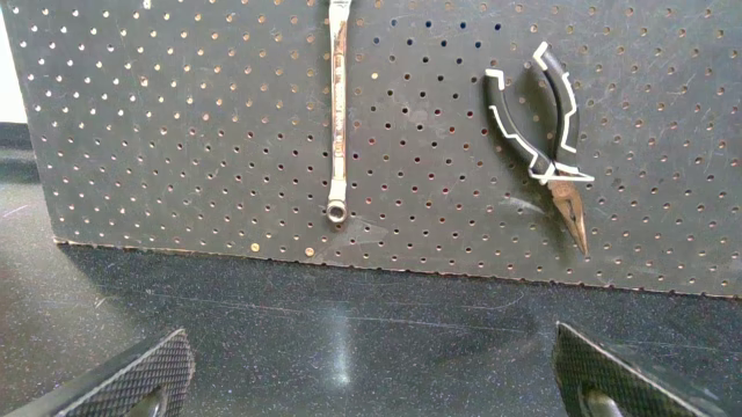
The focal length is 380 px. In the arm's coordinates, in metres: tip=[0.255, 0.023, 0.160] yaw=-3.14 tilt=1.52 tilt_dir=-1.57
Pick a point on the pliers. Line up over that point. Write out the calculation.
Pliers: pixel (554, 169)
Going straight down, the gripper lands: below the image
Gap right in the image ≈ 0.138 m
Gap up in the image ≈ 0.214 m
Image right, in the arm's axes = (cos(yaw), sin(yaw)) = (cos(-3.14), sin(-3.14)) = (-1.000, -0.002)
Image up, in the arm's axes = (-sin(yaw), cos(yaw)) = (0.002, -1.000)
Move = gap right * image right + gap up * image up = 0.138 * (-1.000, -0.002) + 0.214 * (0.002, -1.000) = (-0.138, -0.214) m
New position = tip + move = (0.255, 0.023) + (-0.138, -0.214) = (0.117, -0.191) m
Distance to move = sqrt((-0.138)^2 + (-0.214)^2) = 0.255 m
Lined up before moving (within 0.02 m)? 0.255 >= 0.02, so no
